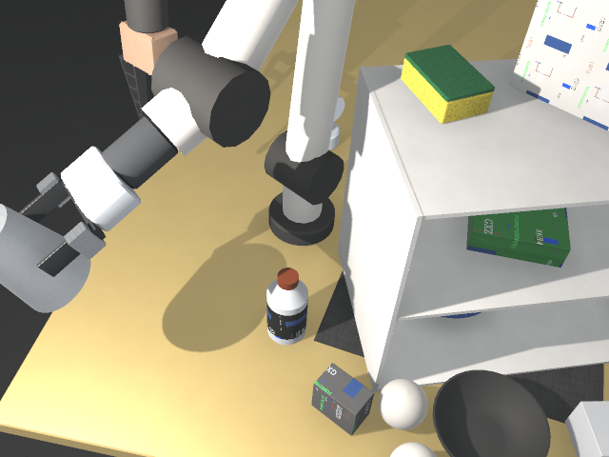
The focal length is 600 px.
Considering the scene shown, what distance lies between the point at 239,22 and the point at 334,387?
0.470m

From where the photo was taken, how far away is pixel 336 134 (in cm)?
120.7

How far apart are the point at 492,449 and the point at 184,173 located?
723 mm

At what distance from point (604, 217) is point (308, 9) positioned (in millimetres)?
509

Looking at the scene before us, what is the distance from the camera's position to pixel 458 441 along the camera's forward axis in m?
0.812

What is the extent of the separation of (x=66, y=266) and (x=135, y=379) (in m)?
0.295

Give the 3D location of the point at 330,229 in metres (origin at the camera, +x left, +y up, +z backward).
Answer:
(-0.046, -0.003, -1.056)

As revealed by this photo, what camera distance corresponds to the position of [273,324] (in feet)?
2.890

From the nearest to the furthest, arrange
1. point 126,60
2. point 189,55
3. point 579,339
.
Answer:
point 189,55 → point 126,60 → point 579,339

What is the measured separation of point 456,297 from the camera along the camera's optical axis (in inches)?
29.63

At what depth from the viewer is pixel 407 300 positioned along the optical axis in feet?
2.450

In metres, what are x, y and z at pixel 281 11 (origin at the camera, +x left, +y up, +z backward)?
(0.025, 0.235, -0.653)

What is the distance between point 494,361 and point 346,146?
1.763 feet

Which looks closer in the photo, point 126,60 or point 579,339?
point 126,60

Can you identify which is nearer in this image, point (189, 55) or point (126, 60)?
point (189, 55)

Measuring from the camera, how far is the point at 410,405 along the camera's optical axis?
78.3 centimetres

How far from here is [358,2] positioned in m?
1.663

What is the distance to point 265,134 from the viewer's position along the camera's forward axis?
1252mm

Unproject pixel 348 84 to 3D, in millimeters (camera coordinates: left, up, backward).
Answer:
(-102, 333, -1390)

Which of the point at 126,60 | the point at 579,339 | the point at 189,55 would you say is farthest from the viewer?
the point at 579,339

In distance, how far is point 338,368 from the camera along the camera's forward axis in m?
0.815

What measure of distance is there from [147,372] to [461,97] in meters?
0.572
